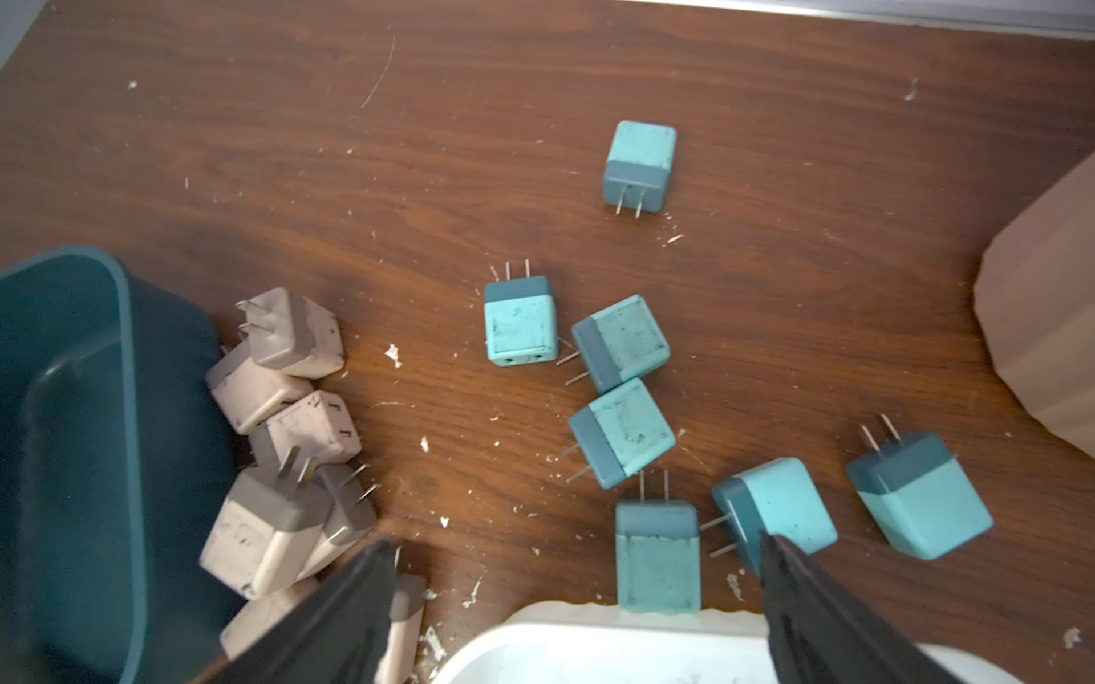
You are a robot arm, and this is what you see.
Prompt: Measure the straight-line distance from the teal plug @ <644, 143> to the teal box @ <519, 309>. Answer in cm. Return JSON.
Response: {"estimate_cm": 12.4}

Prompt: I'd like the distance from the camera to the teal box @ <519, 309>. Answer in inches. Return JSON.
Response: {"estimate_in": 9.0}

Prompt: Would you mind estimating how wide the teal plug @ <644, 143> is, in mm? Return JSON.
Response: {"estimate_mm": 40}

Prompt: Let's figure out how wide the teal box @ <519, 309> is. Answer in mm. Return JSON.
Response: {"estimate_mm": 42}

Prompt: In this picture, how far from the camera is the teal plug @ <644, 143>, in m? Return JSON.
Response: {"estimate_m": 0.239}

